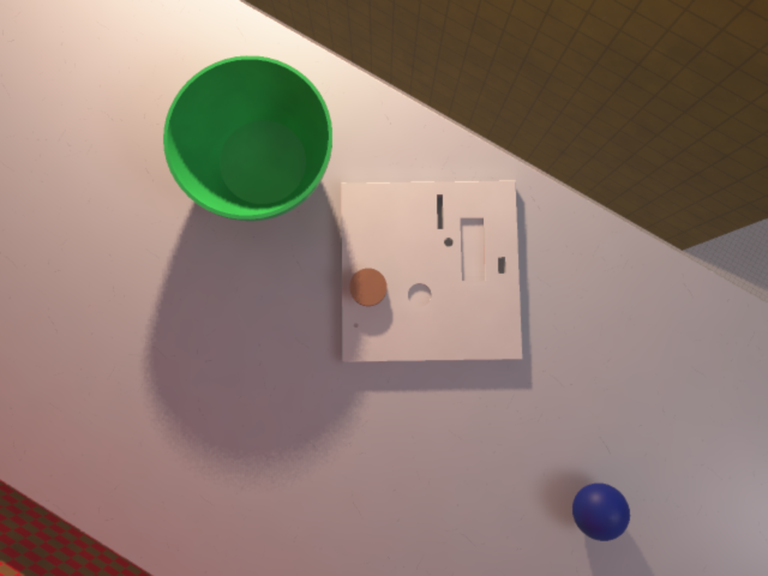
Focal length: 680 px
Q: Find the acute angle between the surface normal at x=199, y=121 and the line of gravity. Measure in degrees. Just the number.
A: 68
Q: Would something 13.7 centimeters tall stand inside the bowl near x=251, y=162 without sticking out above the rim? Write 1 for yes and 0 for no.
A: 0
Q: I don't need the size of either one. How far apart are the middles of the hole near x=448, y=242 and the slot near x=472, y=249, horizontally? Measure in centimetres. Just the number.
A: 2.7
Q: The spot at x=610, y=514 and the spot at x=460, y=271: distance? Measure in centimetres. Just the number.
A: 28.7
